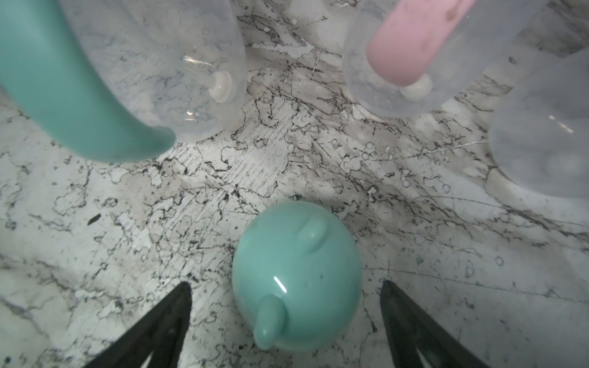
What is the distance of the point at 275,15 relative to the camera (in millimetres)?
169

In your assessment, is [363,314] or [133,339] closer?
[133,339]

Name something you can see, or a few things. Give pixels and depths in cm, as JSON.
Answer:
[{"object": "loose mint eared dome cap", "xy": [296, 277], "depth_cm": 8.2}]

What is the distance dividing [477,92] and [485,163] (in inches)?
2.24

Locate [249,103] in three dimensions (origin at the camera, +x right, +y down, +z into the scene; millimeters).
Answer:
(-27, -51, 150)

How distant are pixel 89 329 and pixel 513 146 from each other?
0.301 m

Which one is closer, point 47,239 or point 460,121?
point 47,239

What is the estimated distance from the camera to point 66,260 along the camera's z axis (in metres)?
0.120

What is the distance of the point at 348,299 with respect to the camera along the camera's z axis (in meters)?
0.087

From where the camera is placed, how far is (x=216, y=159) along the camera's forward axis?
0.139 metres

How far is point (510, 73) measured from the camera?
0.173 m

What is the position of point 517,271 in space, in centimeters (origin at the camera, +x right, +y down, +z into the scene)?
(15.3, 5.8, 13.6)

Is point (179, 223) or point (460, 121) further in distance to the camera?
point (460, 121)

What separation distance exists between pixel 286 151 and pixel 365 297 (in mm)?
100

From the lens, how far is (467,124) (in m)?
0.159

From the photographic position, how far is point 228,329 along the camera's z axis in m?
0.118

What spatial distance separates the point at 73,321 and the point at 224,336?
83 millimetres

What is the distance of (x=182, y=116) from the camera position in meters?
0.143
